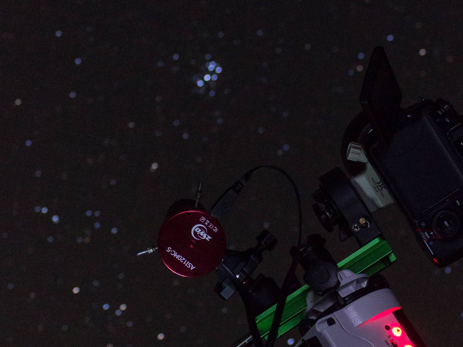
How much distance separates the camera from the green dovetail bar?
28.5 in
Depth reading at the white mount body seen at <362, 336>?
27.0 in
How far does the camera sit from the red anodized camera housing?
27.0 in
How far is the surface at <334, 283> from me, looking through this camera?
27.3 in
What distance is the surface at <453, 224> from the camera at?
27.3 in
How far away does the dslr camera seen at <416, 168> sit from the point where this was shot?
27.5 in
